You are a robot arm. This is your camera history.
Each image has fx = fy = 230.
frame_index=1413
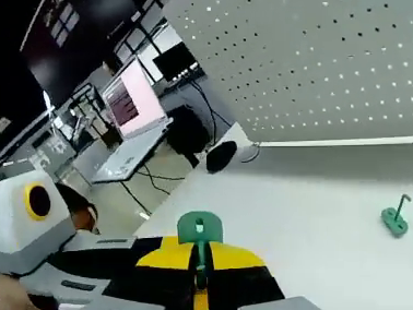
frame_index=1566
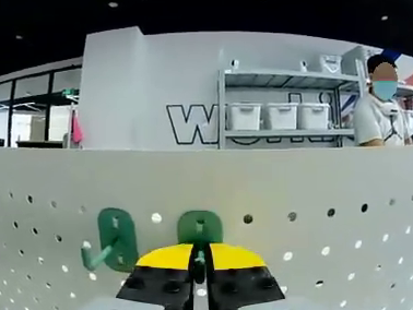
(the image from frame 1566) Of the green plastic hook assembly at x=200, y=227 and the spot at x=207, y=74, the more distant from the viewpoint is the spot at x=207, y=74.
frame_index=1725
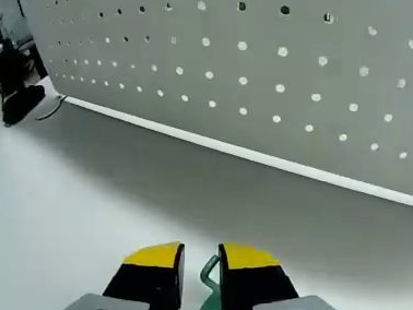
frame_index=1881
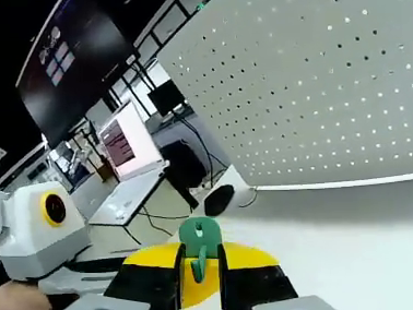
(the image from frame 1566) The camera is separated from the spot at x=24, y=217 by 0.135 m.
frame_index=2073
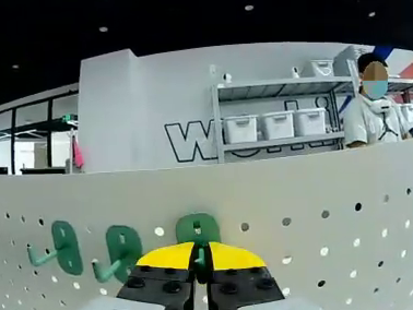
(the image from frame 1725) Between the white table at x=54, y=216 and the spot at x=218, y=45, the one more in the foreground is the spot at x=218, y=45.
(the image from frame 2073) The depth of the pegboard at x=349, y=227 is 0.127 m.
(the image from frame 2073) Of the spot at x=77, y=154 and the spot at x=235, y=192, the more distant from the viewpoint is the spot at x=77, y=154.
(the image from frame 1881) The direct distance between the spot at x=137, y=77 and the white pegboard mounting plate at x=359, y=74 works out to 5.740 m.
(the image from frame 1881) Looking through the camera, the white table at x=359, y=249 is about 0.245 m away.
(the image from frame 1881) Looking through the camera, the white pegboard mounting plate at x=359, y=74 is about 0.228 m away.
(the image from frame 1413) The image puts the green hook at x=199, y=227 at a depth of 0.121 m.
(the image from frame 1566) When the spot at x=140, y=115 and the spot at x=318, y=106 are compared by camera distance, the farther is the spot at x=140, y=115.
